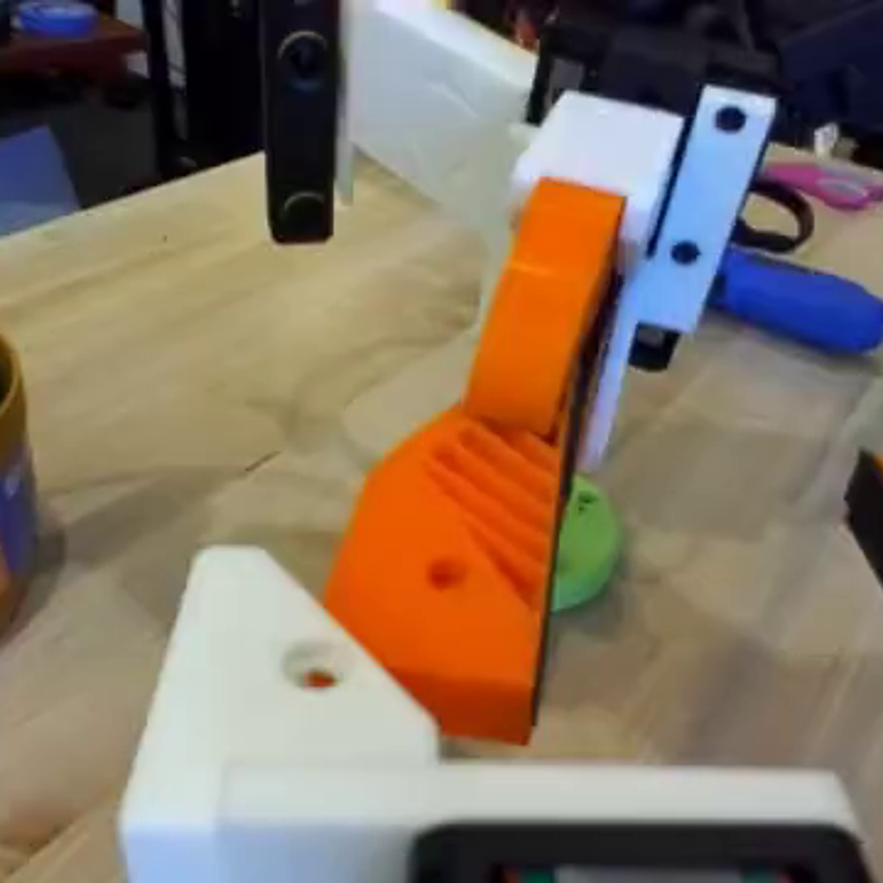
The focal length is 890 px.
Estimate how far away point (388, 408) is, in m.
0.500
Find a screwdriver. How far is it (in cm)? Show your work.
Location: (798, 302)
Edge pixels: (807, 344), (830, 276)
Size in pixels = √((830 - 807)² + (344 - 276)²) = 72 px
Real size ≈ 4.4 cm
Distance = focal length × real size / size in pixels = 890 × 4.4 / 72 = 54.4 cm
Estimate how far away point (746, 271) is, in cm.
58.9
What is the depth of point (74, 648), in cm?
35.2
